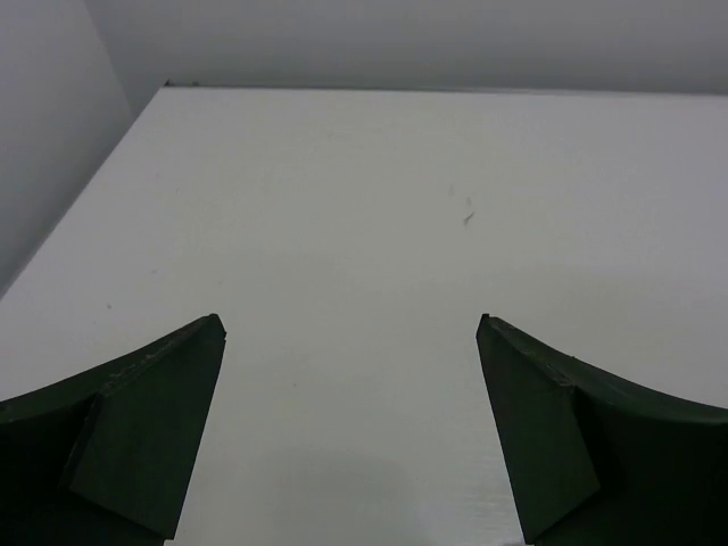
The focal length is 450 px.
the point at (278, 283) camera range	33.4 centimetres
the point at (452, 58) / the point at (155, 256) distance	41.4 centimetres
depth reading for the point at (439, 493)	23.5 centimetres
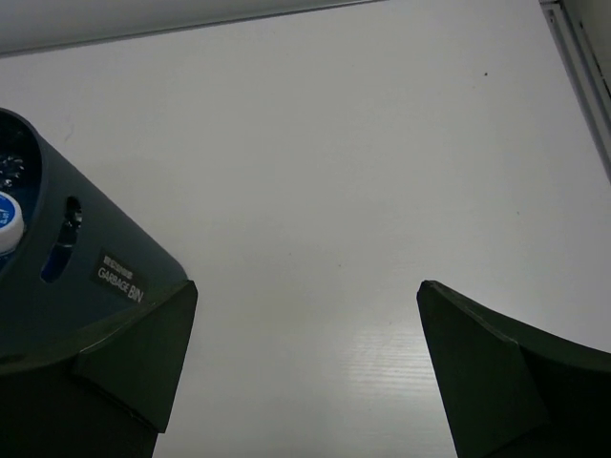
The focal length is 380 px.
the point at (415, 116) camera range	50.1 centimetres
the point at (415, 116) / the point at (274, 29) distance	29.5 centimetres
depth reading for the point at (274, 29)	61.6 centimetres
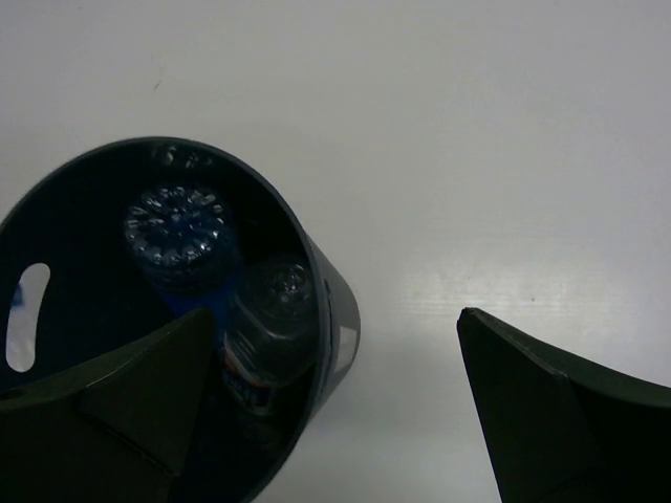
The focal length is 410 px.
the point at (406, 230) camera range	41.9 centimetres
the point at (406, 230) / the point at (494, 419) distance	30.9 centimetres
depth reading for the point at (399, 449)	38.5 centimetres
